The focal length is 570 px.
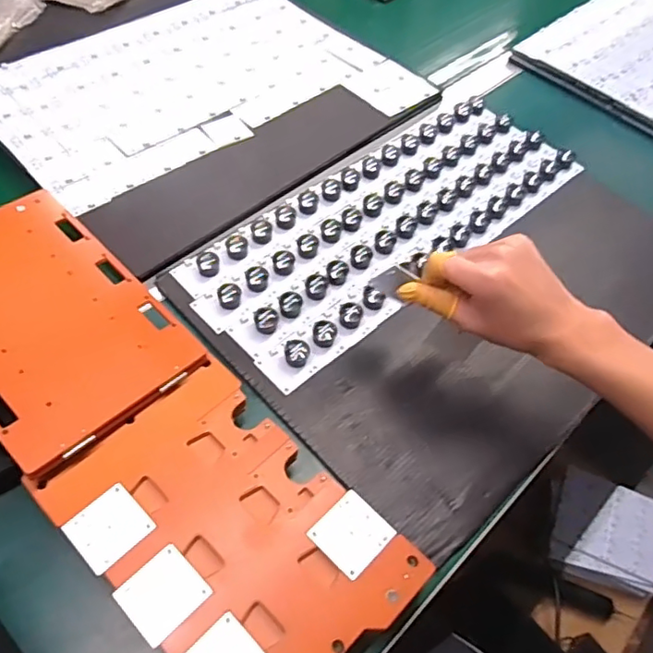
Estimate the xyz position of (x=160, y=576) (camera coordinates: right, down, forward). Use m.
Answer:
(-0.111, 0.167, 0.362)

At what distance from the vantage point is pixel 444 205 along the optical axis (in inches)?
25.10

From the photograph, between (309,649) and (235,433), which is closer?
(309,649)

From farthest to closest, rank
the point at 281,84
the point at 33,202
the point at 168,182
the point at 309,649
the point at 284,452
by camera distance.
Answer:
1. the point at 281,84
2. the point at 168,182
3. the point at 33,202
4. the point at 284,452
5. the point at 309,649

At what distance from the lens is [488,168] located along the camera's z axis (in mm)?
667

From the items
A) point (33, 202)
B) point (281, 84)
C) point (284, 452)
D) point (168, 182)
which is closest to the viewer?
point (284, 452)

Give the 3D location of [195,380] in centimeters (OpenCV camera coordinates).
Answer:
(-10.6, 4.4, 44.9)

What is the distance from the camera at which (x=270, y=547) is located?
383 mm

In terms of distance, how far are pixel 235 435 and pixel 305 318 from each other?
0.147 metres

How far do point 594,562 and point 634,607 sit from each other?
0.300 feet

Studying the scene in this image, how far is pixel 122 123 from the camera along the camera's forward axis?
2.147 ft

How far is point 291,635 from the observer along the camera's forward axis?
352 mm

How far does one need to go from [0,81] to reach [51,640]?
24.50 inches

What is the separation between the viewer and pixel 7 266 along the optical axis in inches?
18.19

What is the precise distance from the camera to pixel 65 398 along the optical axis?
1.340ft

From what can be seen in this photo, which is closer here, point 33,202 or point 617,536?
point 33,202

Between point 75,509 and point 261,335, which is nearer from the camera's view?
point 75,509

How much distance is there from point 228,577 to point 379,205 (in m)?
0.409

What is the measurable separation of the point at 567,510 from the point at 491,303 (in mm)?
682

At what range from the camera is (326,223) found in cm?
59.2

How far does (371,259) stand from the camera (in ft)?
1.905

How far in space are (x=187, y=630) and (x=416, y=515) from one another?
18.8cm

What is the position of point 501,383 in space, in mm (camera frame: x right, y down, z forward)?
(159, 53, 525)
